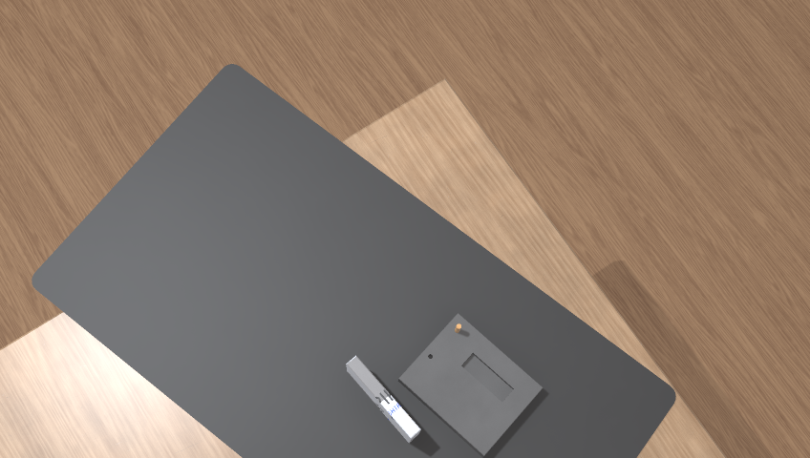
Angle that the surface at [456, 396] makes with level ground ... 0°
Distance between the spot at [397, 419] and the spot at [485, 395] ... 9.0 centimetres
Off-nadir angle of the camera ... 17°
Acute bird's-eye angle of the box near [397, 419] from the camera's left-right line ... 49°
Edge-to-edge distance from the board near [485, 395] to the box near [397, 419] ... 1.8 centimetres
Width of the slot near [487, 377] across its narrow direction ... 1.7 centimetres
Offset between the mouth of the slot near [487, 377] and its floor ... 0.6 centimetres
